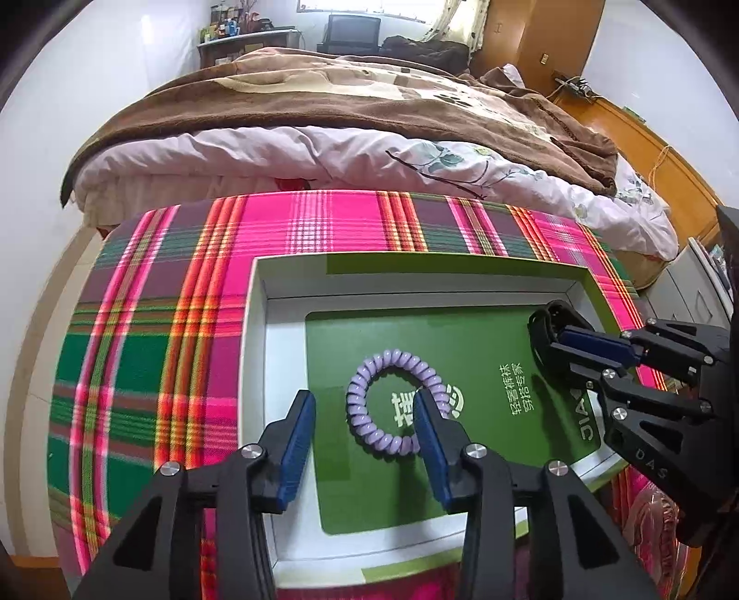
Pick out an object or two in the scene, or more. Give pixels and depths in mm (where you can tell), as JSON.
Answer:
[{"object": "black band", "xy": [543, 325]}, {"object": "purple coil bracelet", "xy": [390, 399]}, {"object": "brown blanket", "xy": [323, 101], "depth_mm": 477}, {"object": "open green-and-white box", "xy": [281, 369], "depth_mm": 141}]

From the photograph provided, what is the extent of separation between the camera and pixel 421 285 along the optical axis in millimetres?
168

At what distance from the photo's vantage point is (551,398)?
151 mm

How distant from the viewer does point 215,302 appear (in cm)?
15.7

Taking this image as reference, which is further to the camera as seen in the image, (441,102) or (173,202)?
(441,102)

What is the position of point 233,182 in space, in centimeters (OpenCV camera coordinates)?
(-23.4, -24.7, 41.5)

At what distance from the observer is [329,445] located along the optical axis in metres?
0.125

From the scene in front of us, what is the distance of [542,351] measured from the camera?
159mm

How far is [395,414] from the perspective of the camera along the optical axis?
137mm

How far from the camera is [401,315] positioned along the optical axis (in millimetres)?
167

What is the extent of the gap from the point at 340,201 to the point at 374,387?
156mm

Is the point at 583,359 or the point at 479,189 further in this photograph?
the point at 479,189

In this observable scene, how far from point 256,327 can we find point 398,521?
0.378 feet

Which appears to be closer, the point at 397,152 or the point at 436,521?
the point at 436,521

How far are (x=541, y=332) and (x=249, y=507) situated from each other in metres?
0.183

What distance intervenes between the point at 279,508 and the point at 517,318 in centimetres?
18.1

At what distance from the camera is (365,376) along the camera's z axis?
138 mm

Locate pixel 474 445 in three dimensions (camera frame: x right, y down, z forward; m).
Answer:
(0.034, 0.038, 0.078)
